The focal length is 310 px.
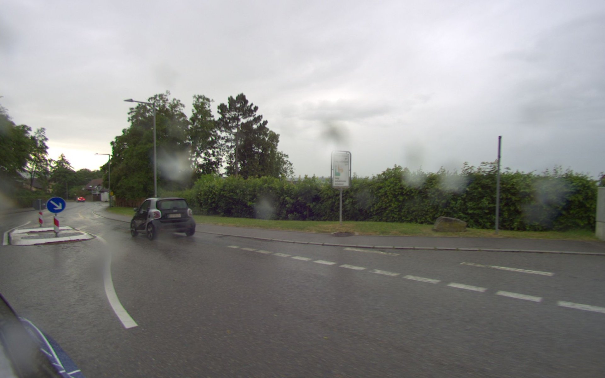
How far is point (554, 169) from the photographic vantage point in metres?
11.1

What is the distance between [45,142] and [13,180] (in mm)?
10346

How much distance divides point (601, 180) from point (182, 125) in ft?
151

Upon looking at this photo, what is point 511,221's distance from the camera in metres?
11.5

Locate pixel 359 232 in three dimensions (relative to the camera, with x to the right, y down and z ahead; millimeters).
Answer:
(2041, 1439, 10381)

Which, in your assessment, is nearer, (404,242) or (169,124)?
(404,242)

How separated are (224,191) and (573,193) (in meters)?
20.3

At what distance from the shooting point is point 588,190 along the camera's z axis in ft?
34.2

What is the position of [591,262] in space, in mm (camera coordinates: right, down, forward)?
(5906, 1448, 6314)

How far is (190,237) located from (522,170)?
12.7m

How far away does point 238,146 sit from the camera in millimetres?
52733

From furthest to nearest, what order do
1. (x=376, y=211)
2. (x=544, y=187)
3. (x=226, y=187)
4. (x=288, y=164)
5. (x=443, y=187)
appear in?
(x=288, y=164) → (x=226, y=187) → (x=376, y=211) → (x=443, y=187) → (x=544, y=187)

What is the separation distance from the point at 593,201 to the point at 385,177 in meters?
7.39

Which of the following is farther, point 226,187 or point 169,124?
point 169,124

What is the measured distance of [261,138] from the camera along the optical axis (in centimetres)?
5456

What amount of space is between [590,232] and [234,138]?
48023 mm

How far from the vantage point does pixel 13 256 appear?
8590 millimetres

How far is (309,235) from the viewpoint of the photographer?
34.9 ft

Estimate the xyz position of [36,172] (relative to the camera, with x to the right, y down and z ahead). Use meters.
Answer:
(-56.54, -3.28, 67.93)

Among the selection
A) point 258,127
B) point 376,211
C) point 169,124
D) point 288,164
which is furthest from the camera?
point 288,164

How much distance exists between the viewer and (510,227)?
11.8m

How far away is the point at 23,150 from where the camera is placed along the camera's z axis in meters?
58.5
